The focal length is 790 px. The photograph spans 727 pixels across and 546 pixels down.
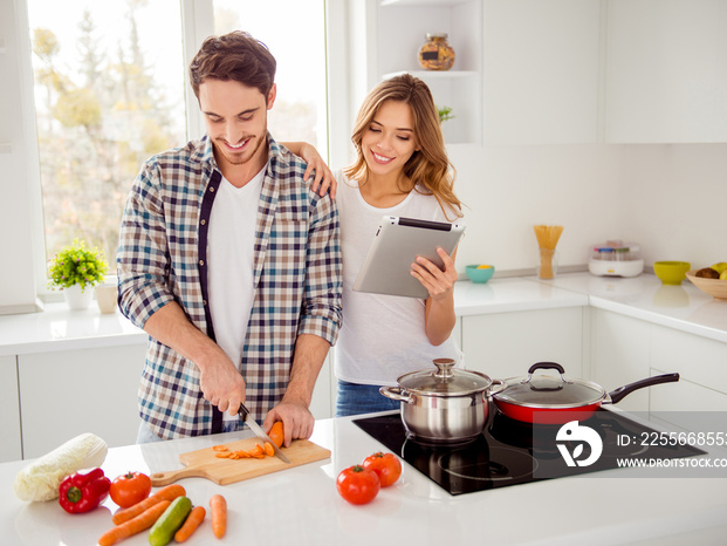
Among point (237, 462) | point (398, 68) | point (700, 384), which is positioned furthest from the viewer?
point (398, 68)

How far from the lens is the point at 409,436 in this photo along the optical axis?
5.35 feet

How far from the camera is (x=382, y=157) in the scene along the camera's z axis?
6.59 ft

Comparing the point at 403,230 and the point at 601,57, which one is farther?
the point at 601,57

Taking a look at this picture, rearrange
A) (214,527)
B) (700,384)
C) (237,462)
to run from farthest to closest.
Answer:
1. (700,384)
2. (237,462)
3. (214,527)

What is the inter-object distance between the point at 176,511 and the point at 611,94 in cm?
283

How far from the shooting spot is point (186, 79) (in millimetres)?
3310

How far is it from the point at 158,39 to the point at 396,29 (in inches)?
39.3

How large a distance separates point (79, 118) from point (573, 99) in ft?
6.78

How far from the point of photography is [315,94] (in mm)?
3526

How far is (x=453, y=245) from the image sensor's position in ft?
5.96

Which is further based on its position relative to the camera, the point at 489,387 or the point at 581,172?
the point at 581,172

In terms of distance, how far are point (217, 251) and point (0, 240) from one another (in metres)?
1.60

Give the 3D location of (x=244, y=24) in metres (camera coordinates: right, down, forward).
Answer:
(-0.51, -1.06, 3.38)

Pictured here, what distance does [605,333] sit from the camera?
313cm

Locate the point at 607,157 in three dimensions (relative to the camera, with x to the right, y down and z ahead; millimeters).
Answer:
(1162, -551, 3803)

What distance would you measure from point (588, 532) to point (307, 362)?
0.73m

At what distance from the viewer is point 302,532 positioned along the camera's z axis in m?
1.24

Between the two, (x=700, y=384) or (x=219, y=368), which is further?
(x=700, y=384)

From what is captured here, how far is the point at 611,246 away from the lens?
3.75 metres

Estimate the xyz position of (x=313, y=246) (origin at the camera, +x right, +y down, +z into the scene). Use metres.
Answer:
(-0.12, -0.06, 1.82)

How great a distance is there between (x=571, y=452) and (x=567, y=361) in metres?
1.72

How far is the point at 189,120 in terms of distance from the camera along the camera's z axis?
331cm
